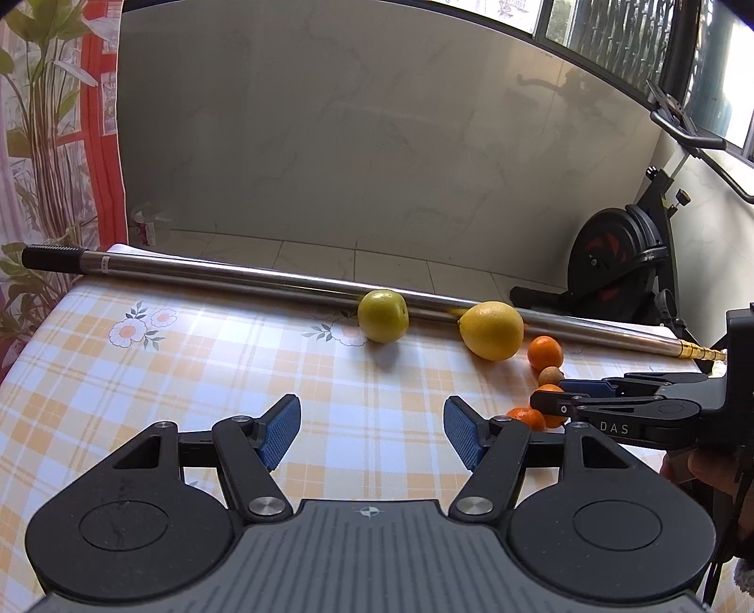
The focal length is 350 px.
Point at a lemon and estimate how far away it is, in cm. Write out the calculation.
Position in the image: (490, 326)
Edge pixels: (491, 301), (491, 360)
Apparent size = 360 − 301 = 59 px
Physical size ≈ 5.5 cm
Distance = focal length × physical size ÷ apparent size = 350 × 5.5 ÷ 59 = 32.6 cm
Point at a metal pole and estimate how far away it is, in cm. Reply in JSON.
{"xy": [158, 269], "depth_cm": 32.0}
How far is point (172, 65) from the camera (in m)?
0.88
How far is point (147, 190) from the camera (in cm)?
118.2
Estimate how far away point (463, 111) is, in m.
1.06
